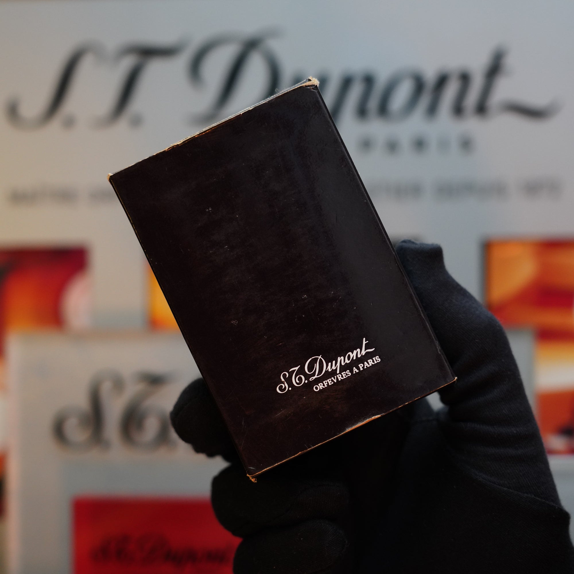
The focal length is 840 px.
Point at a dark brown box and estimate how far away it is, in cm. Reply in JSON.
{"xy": [281, 276], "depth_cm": 27.3}
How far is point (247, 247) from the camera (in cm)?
27.2
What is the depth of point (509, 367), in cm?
30.4
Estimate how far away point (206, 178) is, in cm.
27.2
